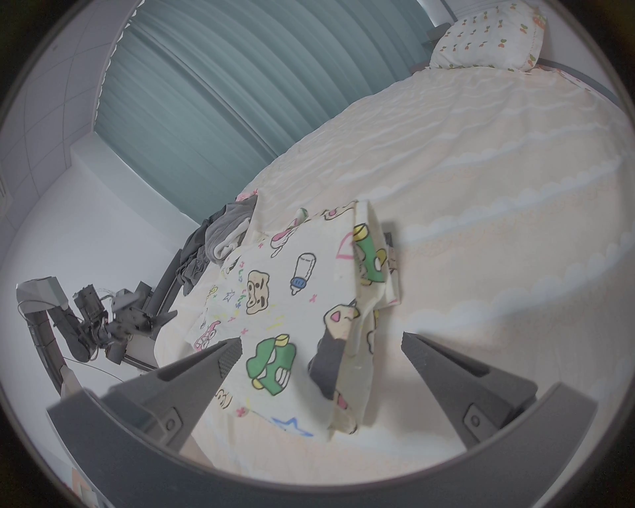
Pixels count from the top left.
- What distance separates the spot at x=432, y=185 from the camera?
- Approximately 14.7 cm.
- Quick one: the spot at x=353, y=138 nearer the lens than the spot at x=458, y=159?
- no
- Could you tell me how far apart the spot at x=458, y=159 and the spot at x=297, y=201 really are?
- They're about 28.4 cm apart.
- Work out how much farther the spot at x=297, y=201 lies from the camera than the spot at x=218, y=313 does.
- by 15.8 cm
- Of the spot at x=255, y=292 and the spot at x=357, y=259, which is a longer way from the camera?
- The spot at x=255, y=292 is the more distant one.
- Tell me how far it is between the spot at x=255, y=292 and the spot at x=218, y=313.
- My estimate is 7.1 cm.
